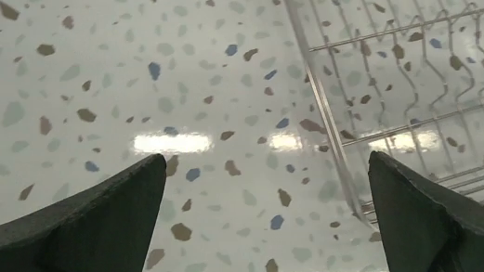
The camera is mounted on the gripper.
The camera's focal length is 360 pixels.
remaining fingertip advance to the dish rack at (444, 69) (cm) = 23.3
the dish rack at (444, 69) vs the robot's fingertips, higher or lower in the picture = higher
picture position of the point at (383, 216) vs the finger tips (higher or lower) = lower
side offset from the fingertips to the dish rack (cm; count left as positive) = -19.7
